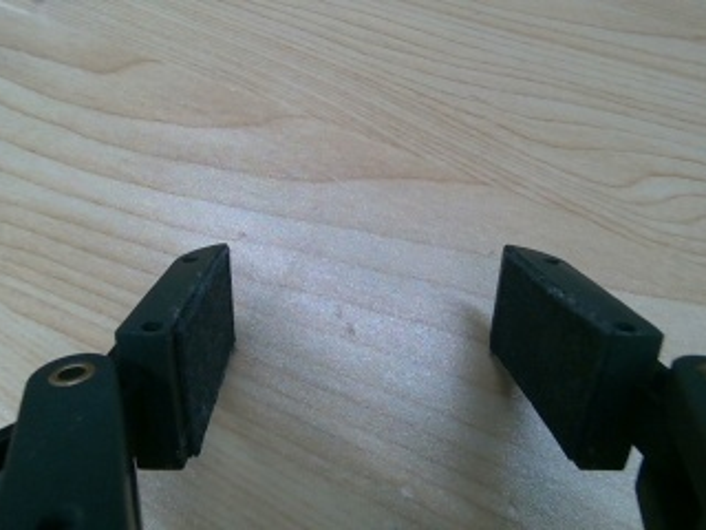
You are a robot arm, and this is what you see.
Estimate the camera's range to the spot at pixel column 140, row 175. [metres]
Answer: Around 0.129m.
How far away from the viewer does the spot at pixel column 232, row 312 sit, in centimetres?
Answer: Around 10.8cm.
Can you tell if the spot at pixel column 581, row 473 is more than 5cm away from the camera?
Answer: Yep.
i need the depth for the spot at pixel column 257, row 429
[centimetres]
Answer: Around 10.0cm.
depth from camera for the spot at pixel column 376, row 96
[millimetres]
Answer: Around 147mm.
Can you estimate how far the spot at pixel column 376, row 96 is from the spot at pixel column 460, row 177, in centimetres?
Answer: Around 3.8cm.
